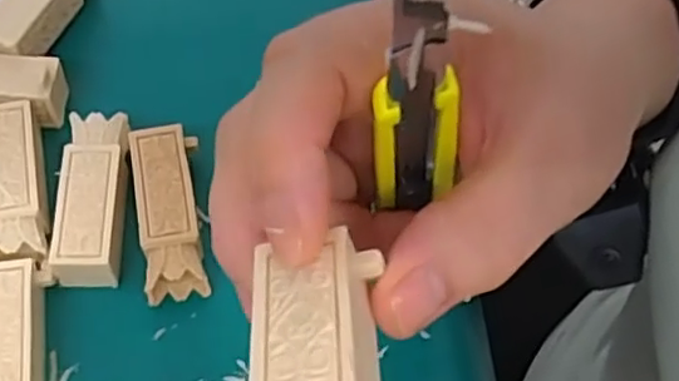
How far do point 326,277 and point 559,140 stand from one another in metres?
0.062

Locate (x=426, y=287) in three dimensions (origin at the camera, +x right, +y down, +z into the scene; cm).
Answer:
(1.8, 2.0, 15.6)

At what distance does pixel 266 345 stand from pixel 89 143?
161mm

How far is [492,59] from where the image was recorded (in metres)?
0.169

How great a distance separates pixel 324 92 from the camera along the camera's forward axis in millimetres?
145

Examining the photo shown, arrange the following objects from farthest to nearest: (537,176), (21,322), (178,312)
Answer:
(178,312) > (21,322) > (537,176)

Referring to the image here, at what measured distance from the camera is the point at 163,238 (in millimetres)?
255

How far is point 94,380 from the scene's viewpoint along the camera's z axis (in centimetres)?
24.7

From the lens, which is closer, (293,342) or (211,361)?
(293,342)

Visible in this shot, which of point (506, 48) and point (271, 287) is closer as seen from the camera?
point (271, 287)

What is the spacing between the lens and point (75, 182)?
0.261 m

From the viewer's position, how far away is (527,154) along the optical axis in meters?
0.165

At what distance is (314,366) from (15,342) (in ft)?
0.457

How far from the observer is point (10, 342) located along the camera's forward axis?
23.1 cm

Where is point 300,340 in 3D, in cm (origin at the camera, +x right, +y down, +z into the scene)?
(-0.7, 2.7, 13.6)

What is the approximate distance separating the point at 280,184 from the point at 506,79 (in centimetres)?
6.2

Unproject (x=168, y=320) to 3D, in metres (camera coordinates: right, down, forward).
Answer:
(-0.059, 0.045, 0.260)

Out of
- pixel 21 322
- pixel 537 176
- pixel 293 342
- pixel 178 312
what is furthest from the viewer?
pixel 178 312

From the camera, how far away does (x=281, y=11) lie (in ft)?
1.240

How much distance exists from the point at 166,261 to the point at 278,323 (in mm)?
122

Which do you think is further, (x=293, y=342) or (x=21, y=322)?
(x=21, y=322)

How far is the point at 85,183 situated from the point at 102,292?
38 mm

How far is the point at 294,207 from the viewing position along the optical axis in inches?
5.44
